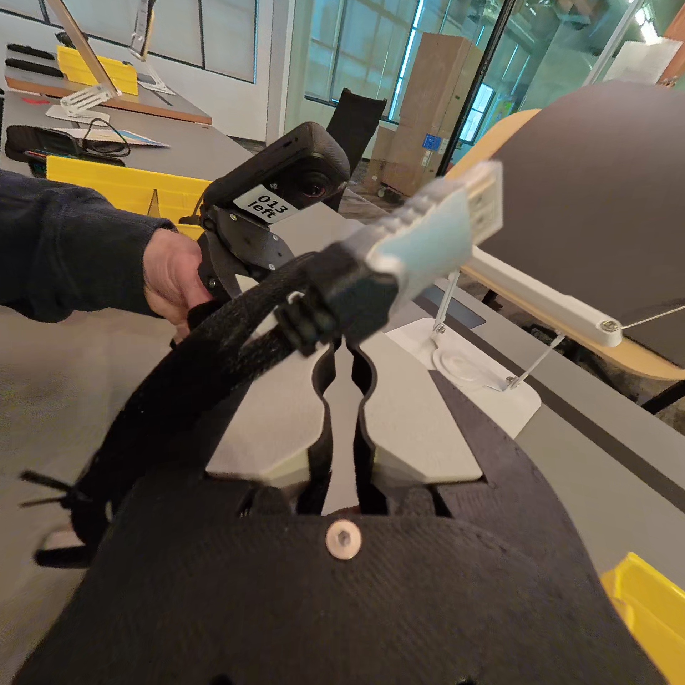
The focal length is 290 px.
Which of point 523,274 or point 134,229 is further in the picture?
point 523,274

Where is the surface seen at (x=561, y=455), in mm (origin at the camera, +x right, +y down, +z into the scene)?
(279, 144, 366)

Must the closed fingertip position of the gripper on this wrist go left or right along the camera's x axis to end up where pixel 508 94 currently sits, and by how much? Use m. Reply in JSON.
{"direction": "right", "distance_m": 2.542}

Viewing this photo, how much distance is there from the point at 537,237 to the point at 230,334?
1.195 ft

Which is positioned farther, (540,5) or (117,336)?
(540,5)

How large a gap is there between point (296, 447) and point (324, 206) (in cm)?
98.0

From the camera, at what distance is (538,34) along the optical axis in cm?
385.5

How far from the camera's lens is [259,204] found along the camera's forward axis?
20.7 centimetres

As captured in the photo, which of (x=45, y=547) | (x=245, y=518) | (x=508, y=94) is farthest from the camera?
(x=508, y=94)

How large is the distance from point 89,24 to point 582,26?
5.778 metres

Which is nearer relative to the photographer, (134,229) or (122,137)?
(134,229)

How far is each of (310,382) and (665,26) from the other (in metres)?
5.490

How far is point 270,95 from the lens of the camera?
4403 mm

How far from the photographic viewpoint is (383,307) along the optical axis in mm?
68

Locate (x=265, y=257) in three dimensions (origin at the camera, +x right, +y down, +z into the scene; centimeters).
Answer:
(-5.6, -6.3, 21.0)

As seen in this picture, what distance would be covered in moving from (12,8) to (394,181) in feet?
13.823

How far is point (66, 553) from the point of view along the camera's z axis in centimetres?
19.5

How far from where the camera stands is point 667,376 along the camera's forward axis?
247 millimetres

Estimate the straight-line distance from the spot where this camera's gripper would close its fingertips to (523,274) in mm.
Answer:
242

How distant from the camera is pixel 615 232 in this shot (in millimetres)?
293

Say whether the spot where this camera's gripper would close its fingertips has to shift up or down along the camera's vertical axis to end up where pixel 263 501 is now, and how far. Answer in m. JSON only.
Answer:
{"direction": "down", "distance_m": 0.047}

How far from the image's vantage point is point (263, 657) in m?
0.038

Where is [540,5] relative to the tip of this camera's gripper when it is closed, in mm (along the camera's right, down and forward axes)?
(2455, -4171, 3414)

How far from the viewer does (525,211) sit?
0.332m

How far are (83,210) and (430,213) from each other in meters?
0.267

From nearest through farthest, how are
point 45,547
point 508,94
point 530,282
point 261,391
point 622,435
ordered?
point 261,391 < point 45,547 < point 530,282 < point 622,435 < point 508,94

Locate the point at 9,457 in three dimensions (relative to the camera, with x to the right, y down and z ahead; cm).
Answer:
(-26.3, 9.1, 22.8)
